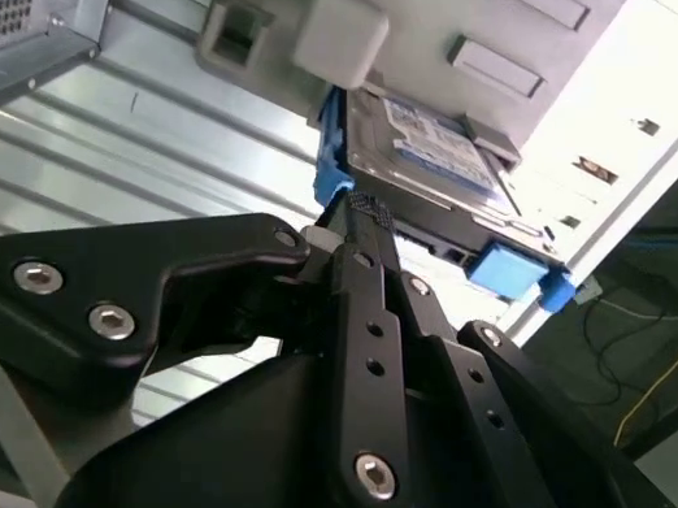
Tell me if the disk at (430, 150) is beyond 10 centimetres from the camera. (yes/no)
Yes
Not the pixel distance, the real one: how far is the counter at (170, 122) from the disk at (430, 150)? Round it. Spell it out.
Nineteen centimetres
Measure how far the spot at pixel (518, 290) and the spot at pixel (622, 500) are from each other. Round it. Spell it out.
Fourteen centimetres
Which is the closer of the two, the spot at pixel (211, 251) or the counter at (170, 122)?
The spot at pixel (211, 251)
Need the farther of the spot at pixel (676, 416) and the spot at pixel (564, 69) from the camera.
The spot at pixel (676, 416)
